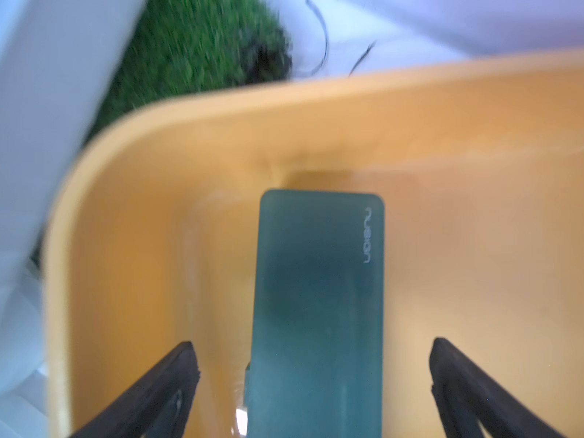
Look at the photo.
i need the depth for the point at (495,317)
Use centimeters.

16.4 cm

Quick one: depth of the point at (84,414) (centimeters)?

9.5 cm

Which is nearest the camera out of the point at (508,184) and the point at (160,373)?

The point at (160,373)

